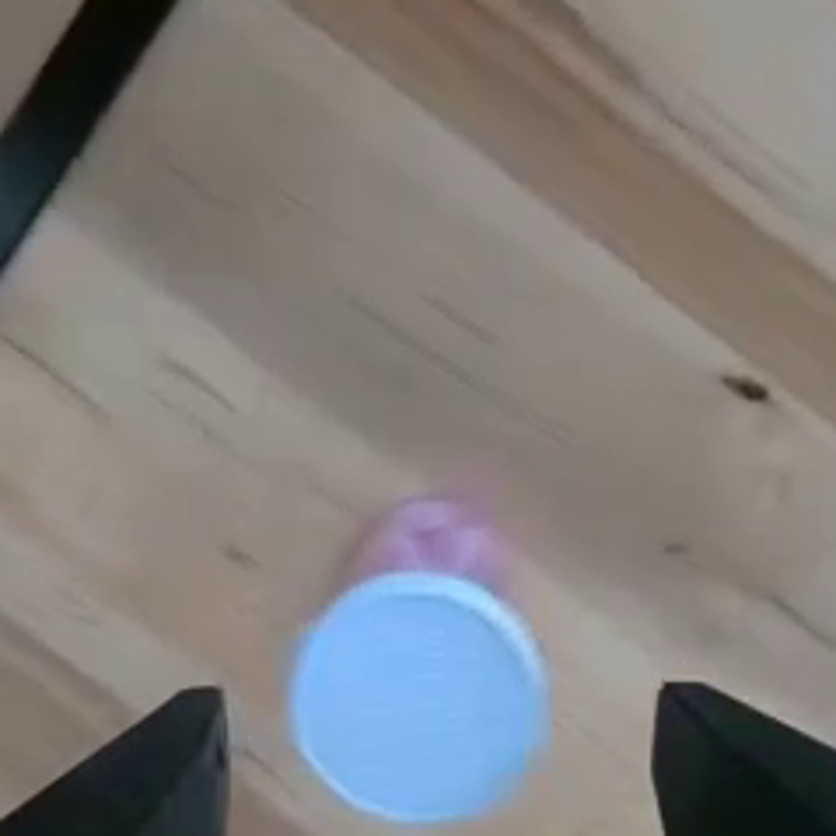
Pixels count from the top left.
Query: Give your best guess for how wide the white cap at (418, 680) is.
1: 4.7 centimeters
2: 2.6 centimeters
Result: 2
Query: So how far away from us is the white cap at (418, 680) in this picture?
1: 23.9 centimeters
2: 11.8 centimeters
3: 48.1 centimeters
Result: 2
